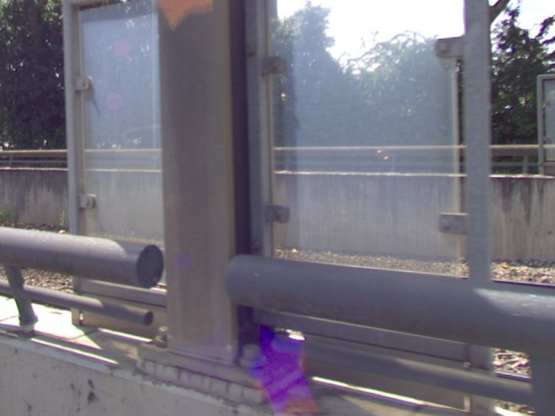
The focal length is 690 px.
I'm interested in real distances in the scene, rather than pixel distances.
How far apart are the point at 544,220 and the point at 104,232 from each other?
7656mm

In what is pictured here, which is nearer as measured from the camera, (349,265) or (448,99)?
(349,265)

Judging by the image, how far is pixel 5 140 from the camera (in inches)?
1209

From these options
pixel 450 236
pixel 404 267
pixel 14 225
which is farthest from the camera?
pixel 14 225

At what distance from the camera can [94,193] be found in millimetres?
13569

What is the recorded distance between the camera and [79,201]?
13.8 meters

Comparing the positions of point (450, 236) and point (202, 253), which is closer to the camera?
point (450, 236)

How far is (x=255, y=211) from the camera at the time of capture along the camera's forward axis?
11.8 meters

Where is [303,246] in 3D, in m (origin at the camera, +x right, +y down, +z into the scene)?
(0.37, 0.59, 11.45)

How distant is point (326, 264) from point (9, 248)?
611 cm

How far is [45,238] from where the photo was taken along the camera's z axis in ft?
43.1

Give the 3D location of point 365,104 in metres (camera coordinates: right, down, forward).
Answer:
(2.59, -3.05, 21.57)

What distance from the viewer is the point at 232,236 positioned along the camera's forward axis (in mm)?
12060

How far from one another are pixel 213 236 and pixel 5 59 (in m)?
20.1

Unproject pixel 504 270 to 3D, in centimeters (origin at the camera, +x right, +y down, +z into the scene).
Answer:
(276, 72, 949)

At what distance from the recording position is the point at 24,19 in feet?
96.3

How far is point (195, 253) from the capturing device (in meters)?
11.2

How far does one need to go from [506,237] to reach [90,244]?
6702 millimetres

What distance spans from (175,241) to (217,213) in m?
1.00

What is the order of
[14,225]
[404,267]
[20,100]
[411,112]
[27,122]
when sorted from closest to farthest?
[404,267]
[14,225]
[411,112]
[20,100]
[27,122]

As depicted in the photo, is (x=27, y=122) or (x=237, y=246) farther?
(x=27, y=122)

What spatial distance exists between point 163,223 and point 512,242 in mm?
5833

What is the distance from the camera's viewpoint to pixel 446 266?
9776 millimetres
